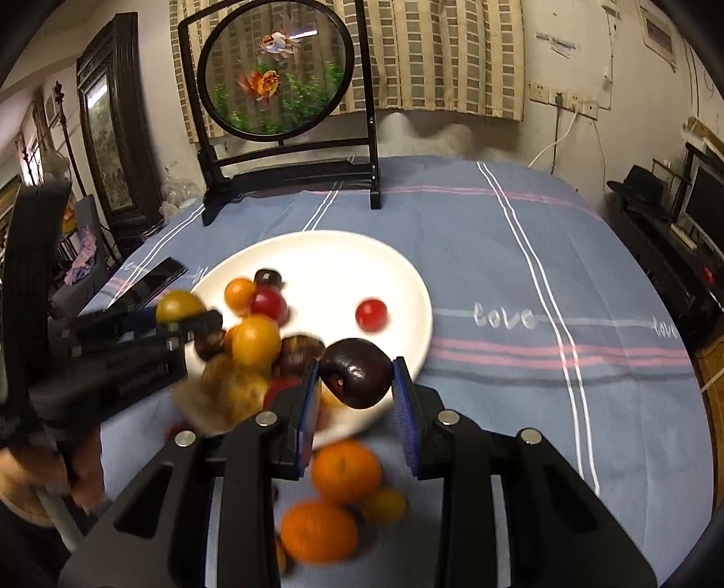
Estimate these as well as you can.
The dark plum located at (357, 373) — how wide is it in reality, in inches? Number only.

1.2

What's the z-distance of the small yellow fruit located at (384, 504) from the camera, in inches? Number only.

5.2

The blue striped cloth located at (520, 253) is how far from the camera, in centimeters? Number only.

30.6

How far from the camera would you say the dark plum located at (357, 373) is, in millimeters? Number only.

105

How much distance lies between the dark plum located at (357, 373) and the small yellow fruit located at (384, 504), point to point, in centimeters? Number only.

9.9

